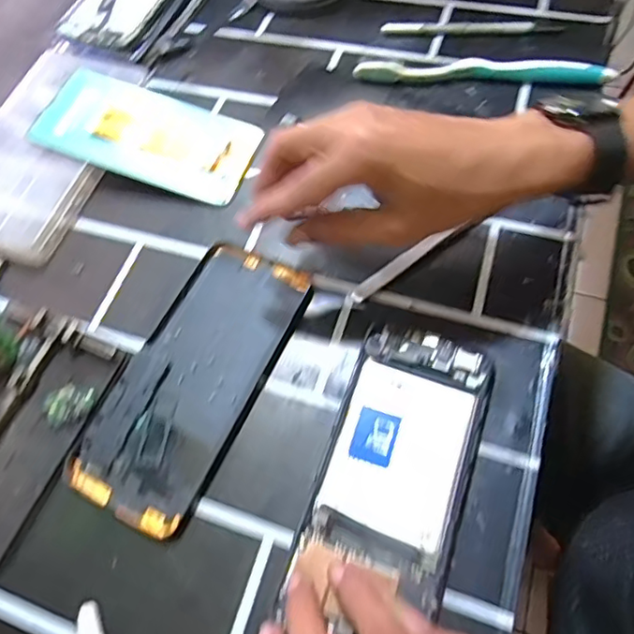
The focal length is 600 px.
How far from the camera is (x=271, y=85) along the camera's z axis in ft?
1.49

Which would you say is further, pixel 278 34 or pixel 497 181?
pixel 278 34

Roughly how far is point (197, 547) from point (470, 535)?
0.446ft

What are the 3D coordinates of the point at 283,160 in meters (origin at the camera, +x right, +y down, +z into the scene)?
(-0.018, -0.084, 0.308)

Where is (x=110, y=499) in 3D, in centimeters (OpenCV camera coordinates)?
(-10.9, 9.3, 33.6)

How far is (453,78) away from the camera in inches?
16.72

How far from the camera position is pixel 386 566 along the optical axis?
30.1 centimetres

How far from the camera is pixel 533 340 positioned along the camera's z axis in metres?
0.34

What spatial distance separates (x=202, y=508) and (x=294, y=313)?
117 mm

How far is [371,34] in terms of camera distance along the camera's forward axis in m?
0.46

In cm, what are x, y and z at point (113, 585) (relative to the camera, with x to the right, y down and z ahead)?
(-10.0, 12.9, 32.0)

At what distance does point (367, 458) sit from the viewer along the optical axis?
319 mm

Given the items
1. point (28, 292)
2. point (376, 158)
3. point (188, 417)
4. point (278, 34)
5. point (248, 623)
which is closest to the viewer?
point (376, 158)

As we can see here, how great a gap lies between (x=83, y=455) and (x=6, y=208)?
197mm

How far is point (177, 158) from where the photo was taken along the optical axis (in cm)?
41.8

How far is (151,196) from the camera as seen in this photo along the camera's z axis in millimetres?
423

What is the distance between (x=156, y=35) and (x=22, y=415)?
0.32 metres

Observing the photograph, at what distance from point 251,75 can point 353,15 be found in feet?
0.36

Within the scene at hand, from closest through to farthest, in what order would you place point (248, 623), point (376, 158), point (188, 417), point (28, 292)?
point (376, 158), point (248, 623), point (188, 417), point (28, 292)

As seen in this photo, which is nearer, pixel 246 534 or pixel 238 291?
pixel 246 534

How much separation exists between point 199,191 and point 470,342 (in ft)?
0.69

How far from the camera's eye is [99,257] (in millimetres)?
408

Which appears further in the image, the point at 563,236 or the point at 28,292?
the point at 28,292
